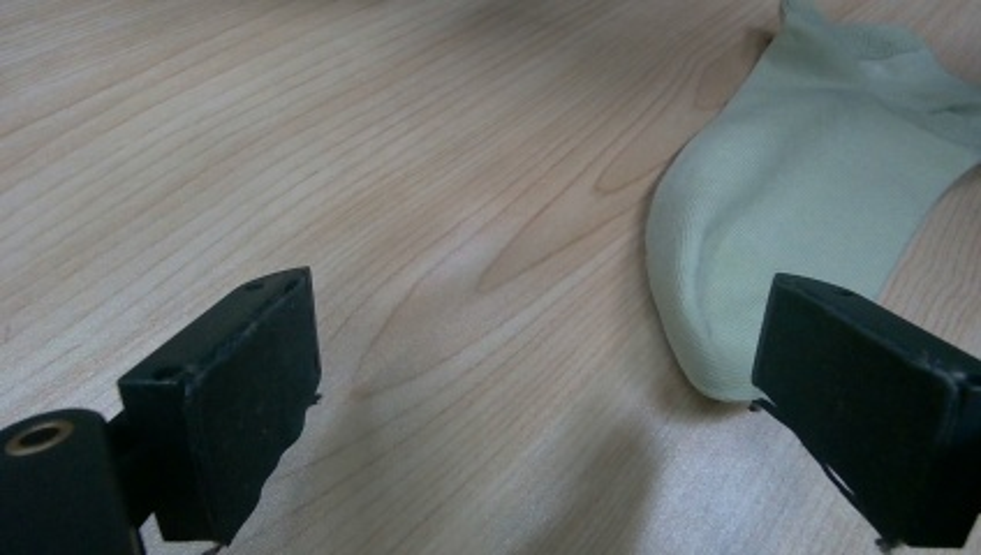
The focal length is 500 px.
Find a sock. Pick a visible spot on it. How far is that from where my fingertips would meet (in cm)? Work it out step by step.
Where the fingertips would meet: at (533, 311), depth ≈ 11.4 cm
Sock: at (806, 181), depth ≈ 16.4 cm
Forward = object depth - fingertip depth = 16.4 - 11.4 = 5.0 cm
Right of the fingertips ≈ 9.4 cm
Down from the fingertips ≈ -3.9 cm
Total distance = √(forward² + right² + down²) = √(5.0² + 9.4² + (-3.9)²) = 11.3 cm
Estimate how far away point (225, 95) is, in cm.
15.1
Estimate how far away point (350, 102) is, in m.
0.16
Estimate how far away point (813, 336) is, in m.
0.08
